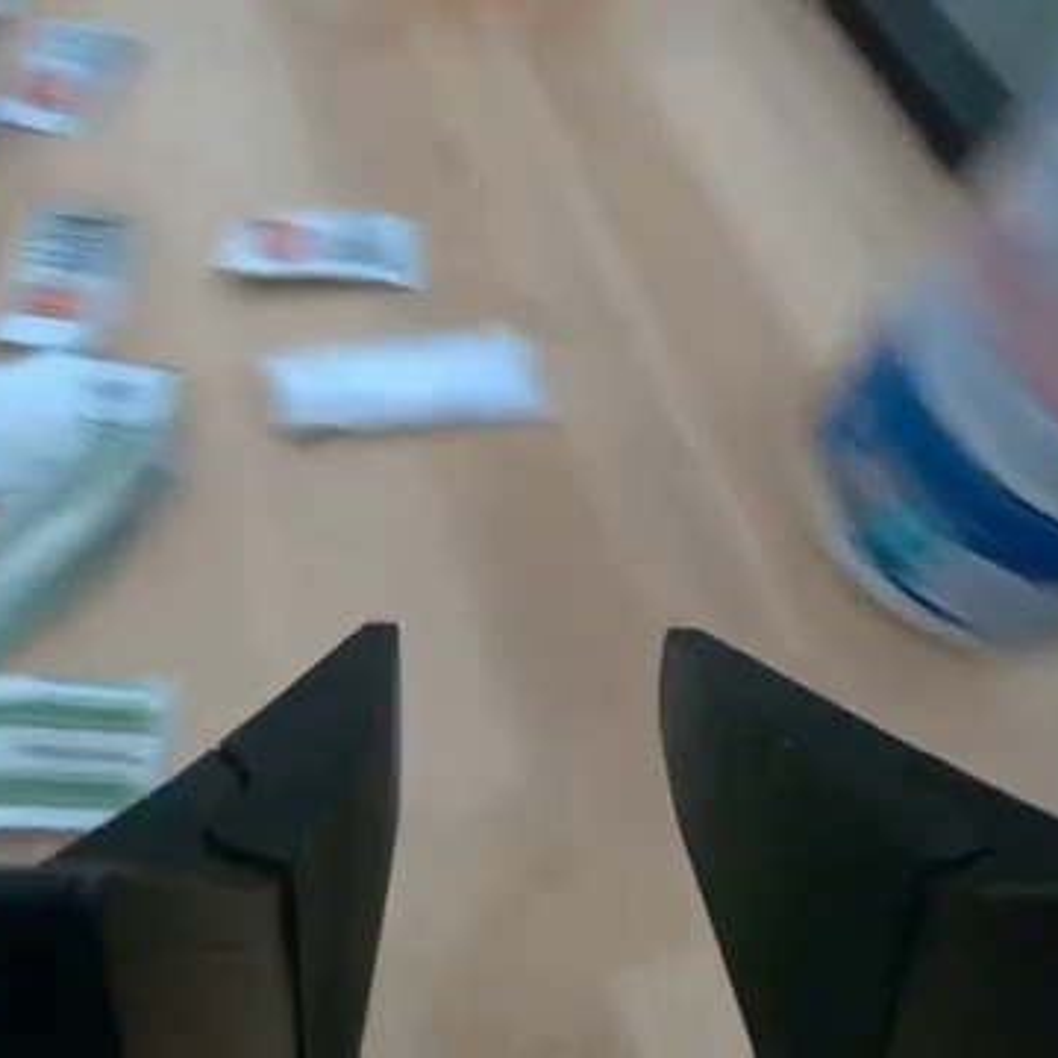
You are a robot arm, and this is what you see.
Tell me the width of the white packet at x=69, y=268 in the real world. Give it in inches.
1.6 inches
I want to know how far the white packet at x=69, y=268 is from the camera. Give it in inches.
12.4 inches
